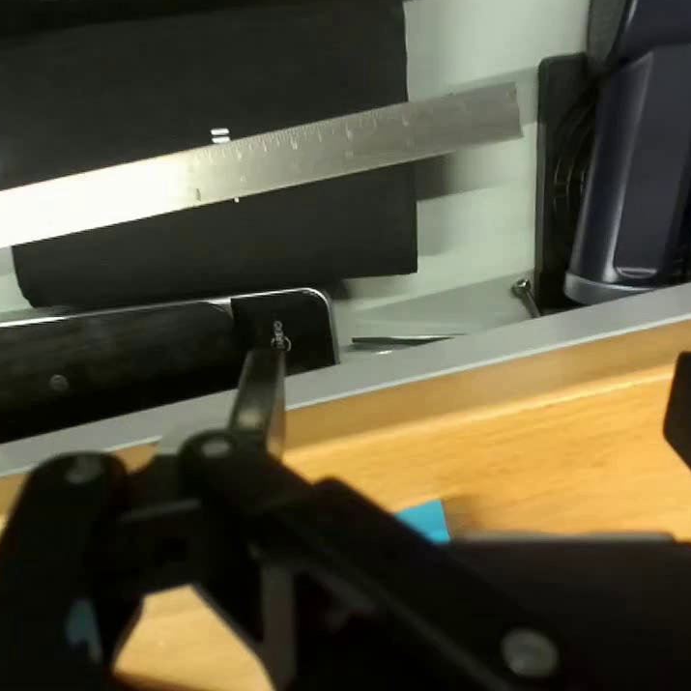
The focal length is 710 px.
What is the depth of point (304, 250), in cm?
39.0
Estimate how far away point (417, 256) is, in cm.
42.6
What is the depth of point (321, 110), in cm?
35.1
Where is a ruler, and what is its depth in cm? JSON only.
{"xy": [388, 136], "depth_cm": 35.2}
